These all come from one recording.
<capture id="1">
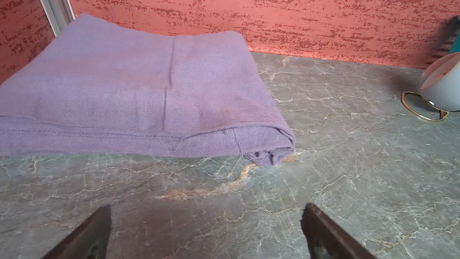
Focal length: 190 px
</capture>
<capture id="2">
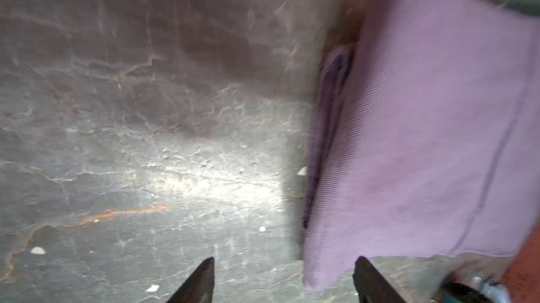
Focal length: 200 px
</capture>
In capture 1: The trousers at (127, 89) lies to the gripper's left.
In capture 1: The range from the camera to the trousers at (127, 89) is 9.1 inches.
